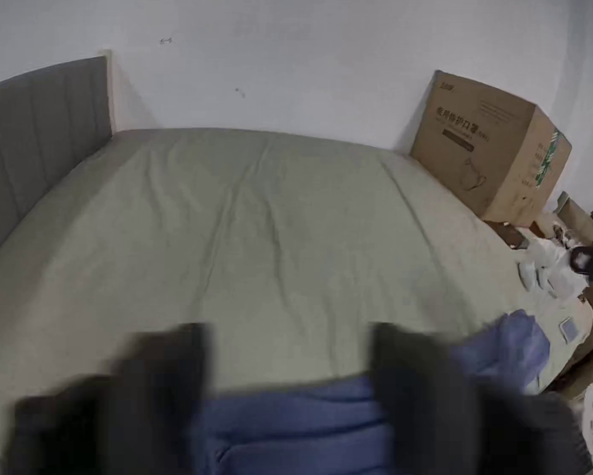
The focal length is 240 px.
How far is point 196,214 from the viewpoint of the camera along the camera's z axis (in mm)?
480

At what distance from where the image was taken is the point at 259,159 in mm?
746

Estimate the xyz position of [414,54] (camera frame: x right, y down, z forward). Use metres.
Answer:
(0.578, -0.858, 0.839)

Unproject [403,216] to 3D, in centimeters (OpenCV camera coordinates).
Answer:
(29.7, -5.6, 63.1)

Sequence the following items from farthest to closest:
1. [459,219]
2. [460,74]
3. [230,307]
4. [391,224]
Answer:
[460,74]
[459,219]
[391,224]
[230,307]

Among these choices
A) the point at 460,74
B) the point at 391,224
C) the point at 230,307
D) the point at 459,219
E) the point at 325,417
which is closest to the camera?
the point at 325,417

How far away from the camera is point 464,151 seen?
830mm

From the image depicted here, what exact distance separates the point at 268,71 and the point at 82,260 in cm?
93.1

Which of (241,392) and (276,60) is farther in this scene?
(276,60)

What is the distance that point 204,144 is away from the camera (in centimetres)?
78.0

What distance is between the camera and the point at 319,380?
277 mm

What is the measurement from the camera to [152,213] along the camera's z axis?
1.489 feet

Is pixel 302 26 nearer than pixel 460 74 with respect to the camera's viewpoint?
Yes

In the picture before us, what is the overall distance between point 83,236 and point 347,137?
111.6cm

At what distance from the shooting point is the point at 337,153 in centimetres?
92.6

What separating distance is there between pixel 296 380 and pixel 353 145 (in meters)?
1.030

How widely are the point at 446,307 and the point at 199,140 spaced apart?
921mm

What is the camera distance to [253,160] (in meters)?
0.732

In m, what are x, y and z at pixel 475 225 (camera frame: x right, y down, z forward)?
(0.635, -0.034, 0.708)

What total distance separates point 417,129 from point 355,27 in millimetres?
631

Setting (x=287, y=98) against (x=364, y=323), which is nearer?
(x=364, y=323)

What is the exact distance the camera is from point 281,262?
1.389ft

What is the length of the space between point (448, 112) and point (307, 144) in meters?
0.704
